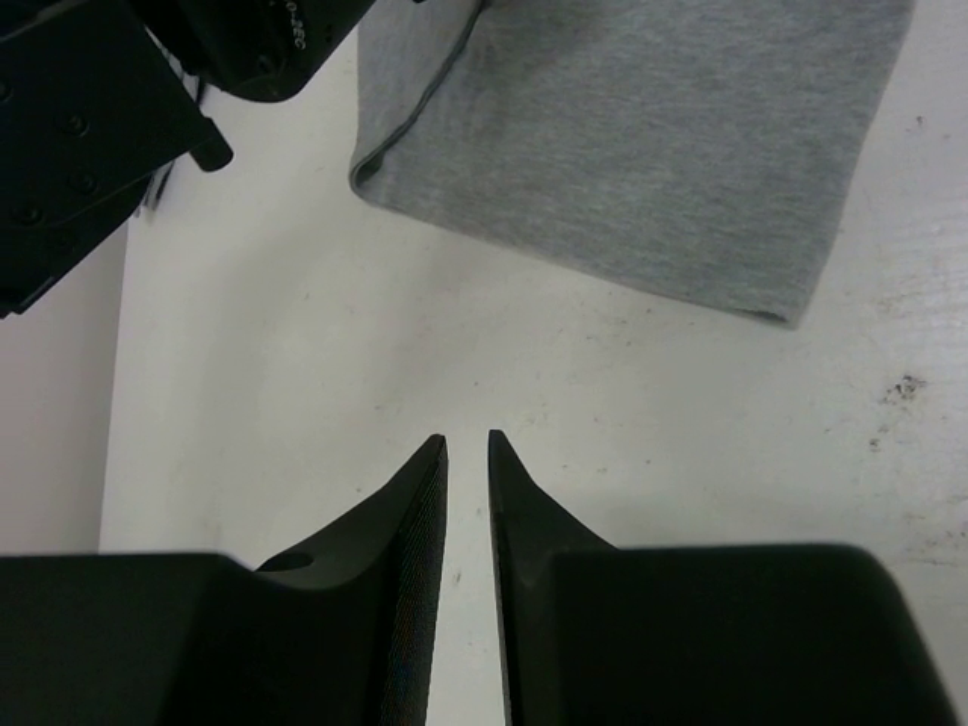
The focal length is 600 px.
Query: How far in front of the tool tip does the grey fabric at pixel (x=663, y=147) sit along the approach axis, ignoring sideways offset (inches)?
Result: 5.2
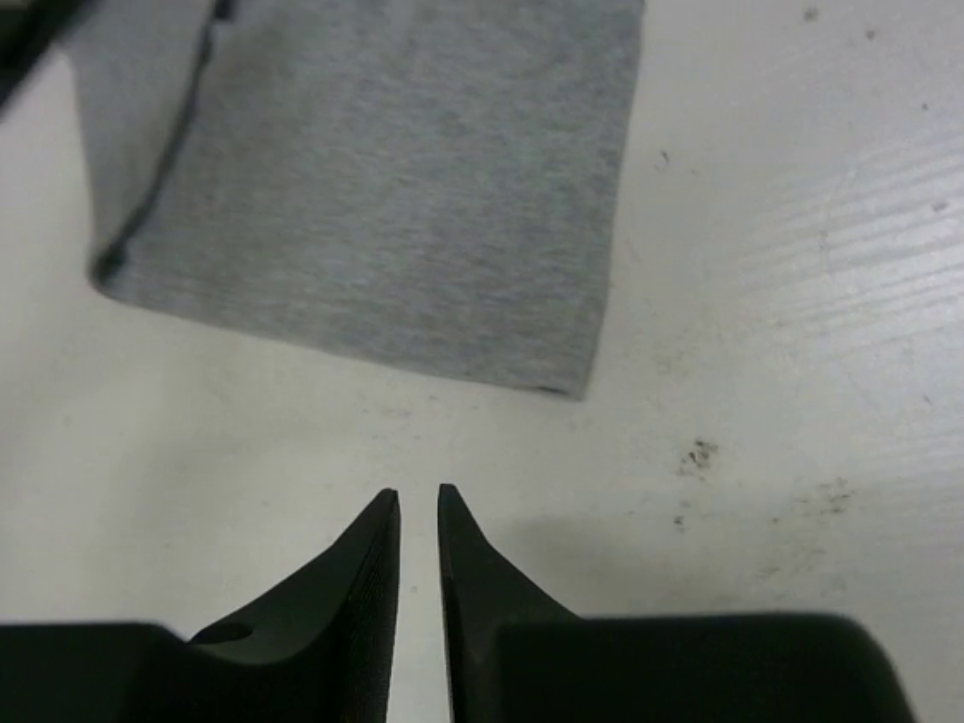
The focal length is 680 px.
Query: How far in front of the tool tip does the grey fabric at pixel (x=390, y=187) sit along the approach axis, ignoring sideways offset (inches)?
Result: 5.1
